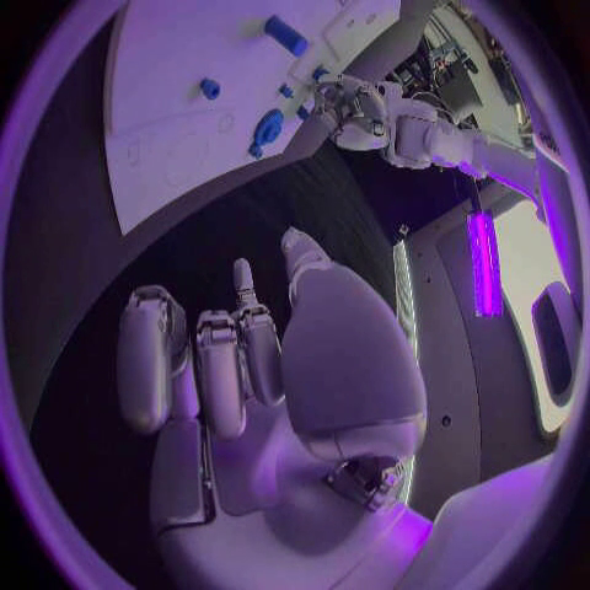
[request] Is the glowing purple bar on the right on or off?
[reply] Switched on
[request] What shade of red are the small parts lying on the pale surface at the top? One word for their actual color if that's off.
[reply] Blue
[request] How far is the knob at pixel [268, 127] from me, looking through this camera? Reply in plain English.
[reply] About 22.2 cm.
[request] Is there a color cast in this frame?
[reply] Yes, there's a strong purple tint over much of the image.
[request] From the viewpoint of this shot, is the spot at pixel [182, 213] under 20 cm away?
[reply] No
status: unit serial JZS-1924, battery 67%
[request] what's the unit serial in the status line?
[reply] The unit serial is JZS-1924.
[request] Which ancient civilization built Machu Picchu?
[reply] Machu Picchu was built by the Inca in the 15th century.
